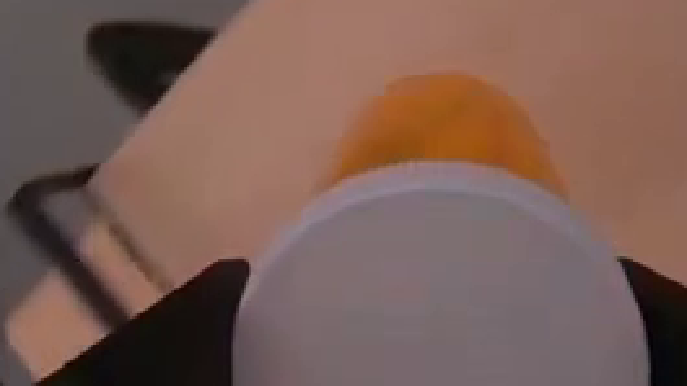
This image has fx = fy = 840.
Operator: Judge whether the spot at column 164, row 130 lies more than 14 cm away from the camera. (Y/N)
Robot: Y
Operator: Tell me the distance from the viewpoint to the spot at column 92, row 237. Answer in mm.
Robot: 281
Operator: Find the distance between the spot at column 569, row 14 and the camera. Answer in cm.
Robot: 21.8
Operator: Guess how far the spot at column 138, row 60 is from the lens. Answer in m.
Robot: 0.400
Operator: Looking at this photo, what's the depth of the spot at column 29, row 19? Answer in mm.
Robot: 1443
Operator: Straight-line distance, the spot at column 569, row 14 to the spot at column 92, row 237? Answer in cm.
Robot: 16.8
